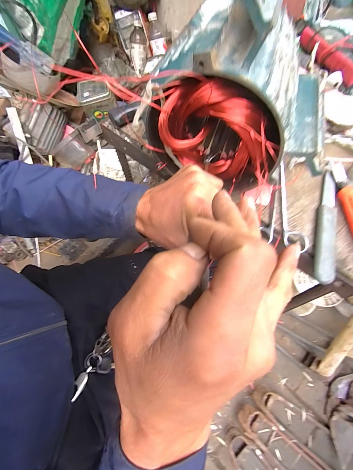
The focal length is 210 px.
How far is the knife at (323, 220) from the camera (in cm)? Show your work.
Edge pixels: (325, 171), (324, 284)
Physical size parallel to the image plane ≈ 16.1 cm
Size in the image = √((325 − 324)² + (284 − 171)²) = 113 px
Depth = focal length × physical size / size in the image = 210 × 16.1 / 113 = 29.9 cm
